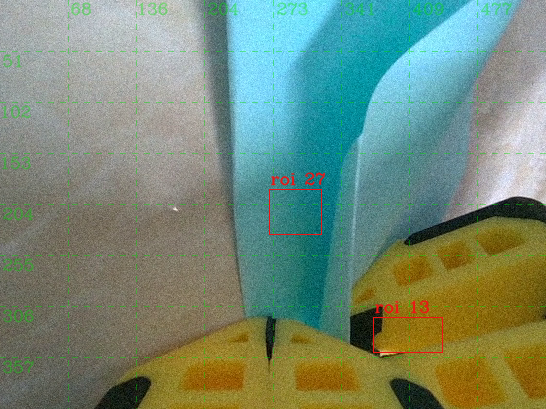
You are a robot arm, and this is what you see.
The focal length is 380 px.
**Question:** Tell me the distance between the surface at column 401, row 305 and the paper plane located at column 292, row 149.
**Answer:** 5.0 centimetres

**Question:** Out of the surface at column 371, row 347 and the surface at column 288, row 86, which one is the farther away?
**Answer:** The surface at column 371, row 347

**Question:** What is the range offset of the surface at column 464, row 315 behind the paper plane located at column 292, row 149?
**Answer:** 2.0 centimetres

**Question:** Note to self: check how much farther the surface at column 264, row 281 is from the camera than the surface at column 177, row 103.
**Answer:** 2.7 centimetres

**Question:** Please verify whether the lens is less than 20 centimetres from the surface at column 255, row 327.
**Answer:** Yes

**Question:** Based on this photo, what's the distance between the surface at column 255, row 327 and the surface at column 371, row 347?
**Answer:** 3.7 centimetres

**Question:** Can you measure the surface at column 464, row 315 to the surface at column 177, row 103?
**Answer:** 8.7 centimetres

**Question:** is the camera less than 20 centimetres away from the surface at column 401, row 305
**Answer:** Yes

